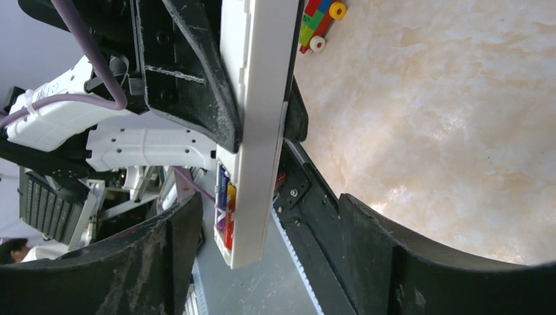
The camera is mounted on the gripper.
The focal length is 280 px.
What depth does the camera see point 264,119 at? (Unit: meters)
0.118
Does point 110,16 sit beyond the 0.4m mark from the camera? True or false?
false
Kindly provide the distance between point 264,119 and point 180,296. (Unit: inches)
3.1
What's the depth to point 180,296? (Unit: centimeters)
11.5
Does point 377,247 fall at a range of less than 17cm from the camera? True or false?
true
